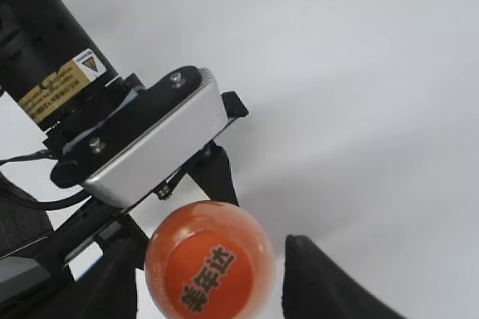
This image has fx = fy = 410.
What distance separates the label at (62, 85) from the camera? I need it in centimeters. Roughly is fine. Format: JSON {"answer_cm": 22}
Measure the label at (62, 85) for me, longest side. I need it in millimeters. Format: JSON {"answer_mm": 49}
